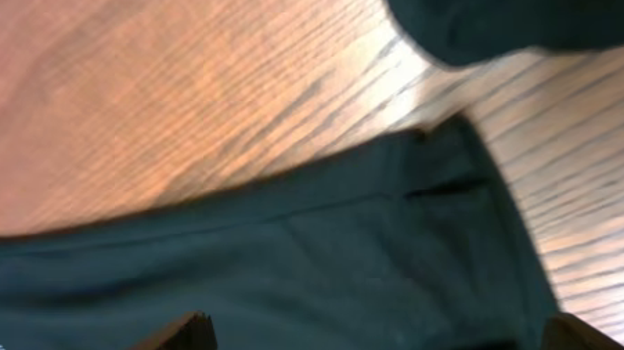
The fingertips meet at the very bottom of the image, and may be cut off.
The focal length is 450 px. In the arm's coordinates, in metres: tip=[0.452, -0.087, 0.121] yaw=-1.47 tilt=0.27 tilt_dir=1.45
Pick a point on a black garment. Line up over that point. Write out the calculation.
Black garment: at (357, 264)
Where the gripper would land: (448, 151)
Error right in the image ~ -0.045 m
Error up in the image ~ -0.070 m
Image right, in the arm's axes = (cos(yaw), sin(yaw)) = (cos(-1.47), sin(-1.47)) = (0.101, -0.995)
Image up, in the arm's axes = (-sin(yaw), cos(yaw)) = (0.995, 0.101)
Move = error right * image right + error up * image up = -0.045 * (0.101, -0.995) + (-0.070) * (0.995, 0.101) = (-0.074, 0.038) m
Goal = tip + move = (0.452, -0.087) + (-0.074, 0.038) = (0.378, -0.049) m
Length of the move = sqrt((-0.074)**2 + 0.038**2) = 0.083 m
Lined up before moving (within 0.02 m)? 0.083 >= 0.02, so no
